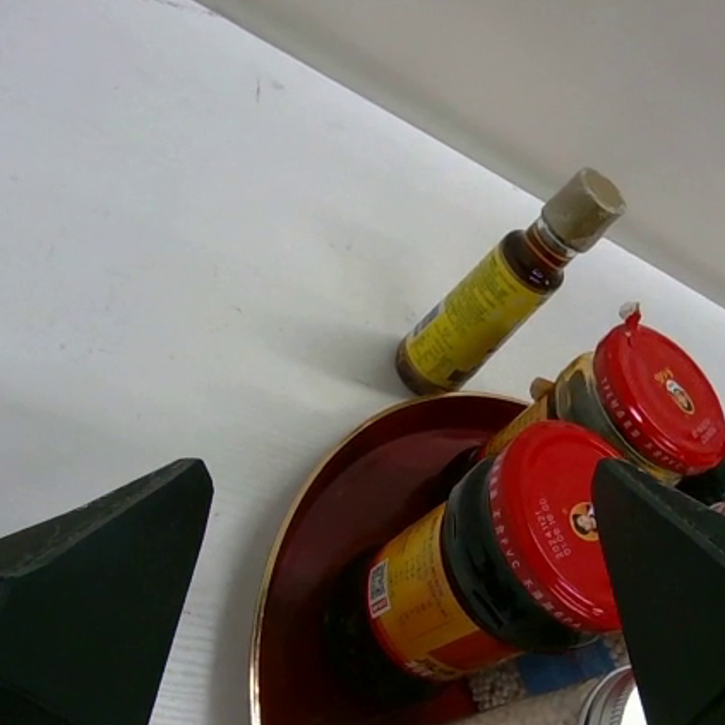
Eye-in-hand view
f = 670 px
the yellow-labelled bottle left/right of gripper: right
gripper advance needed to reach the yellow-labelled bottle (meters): 0.164
